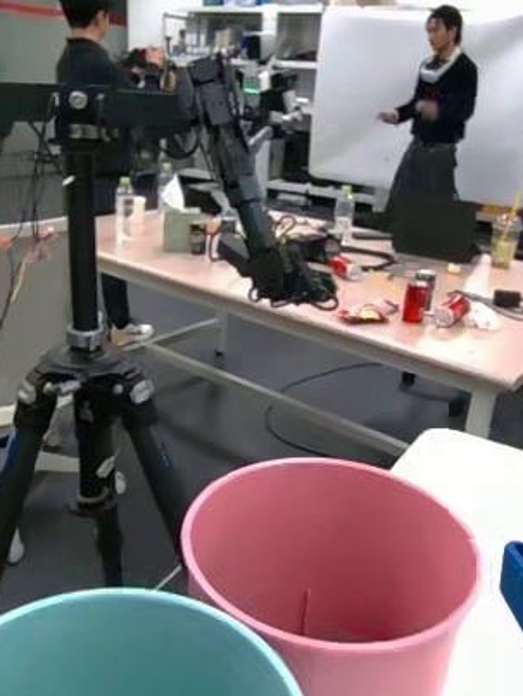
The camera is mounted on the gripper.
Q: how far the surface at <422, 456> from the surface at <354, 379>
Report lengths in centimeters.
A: 235.2 cm
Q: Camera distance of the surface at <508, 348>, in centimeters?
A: 157.6 cm
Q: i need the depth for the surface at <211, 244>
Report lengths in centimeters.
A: 223.9 cm
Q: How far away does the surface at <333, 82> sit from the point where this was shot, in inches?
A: 251.9 in
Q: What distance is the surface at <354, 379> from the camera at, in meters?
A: 3.228 m
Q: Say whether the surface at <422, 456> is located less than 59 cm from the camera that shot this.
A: Nope
